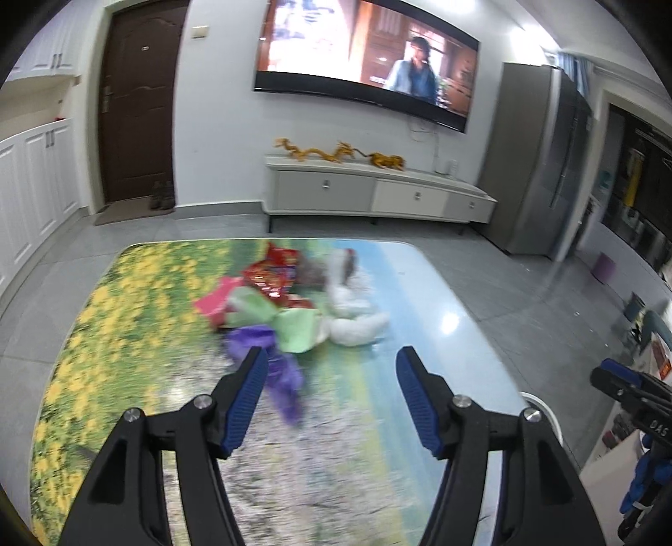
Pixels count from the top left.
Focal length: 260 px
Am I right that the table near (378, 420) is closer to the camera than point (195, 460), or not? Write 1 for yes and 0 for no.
0
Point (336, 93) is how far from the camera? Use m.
Depth: 1.22 m.
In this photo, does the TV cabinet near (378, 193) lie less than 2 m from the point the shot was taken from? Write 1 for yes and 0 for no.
1
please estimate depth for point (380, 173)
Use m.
It's about 1.42 m away.
